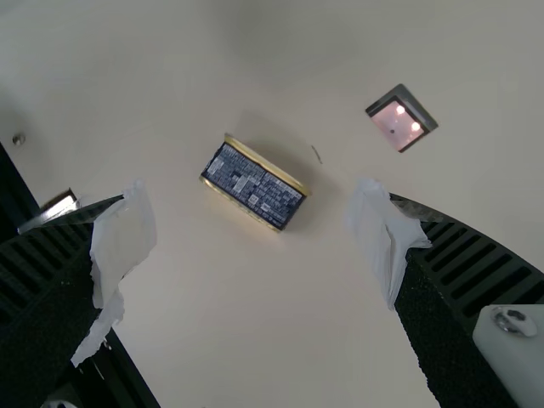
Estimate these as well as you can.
point column 264, row 301 z distance from camera: 33.9 centimetres
camera depth of the can @ column 254, row 185: 30.3 centimetres
real distance the can @ column 254, row 185 to point column 237, row 320: 14.1 centimetres
point column 528, row 163 depth value: 33.5 centimetres
depth reading for point column 161, row 111: 37.3 centimetres
camera-to-point column 74, row 49 distance: 39.3 centimetres
farther of point column 237, row 320 and point column 7, row 96: point column 7, row 96
